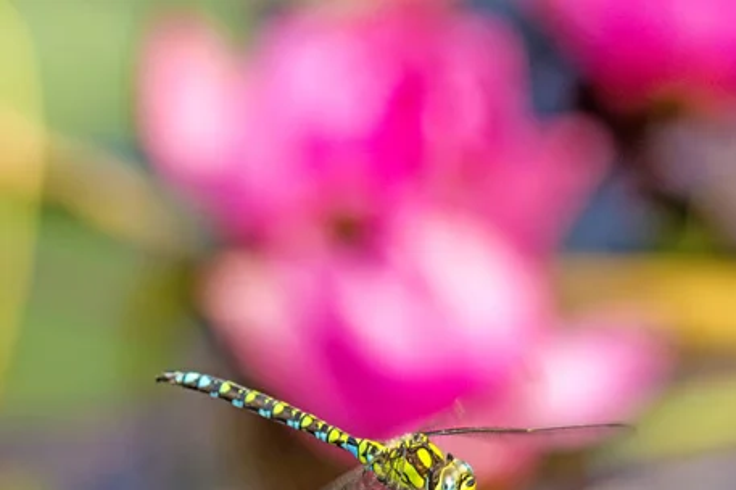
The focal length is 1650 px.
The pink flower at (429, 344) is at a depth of 38.4 cm.
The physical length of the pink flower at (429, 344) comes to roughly 10.9 cm.
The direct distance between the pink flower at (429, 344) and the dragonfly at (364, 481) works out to 4.4 cm.
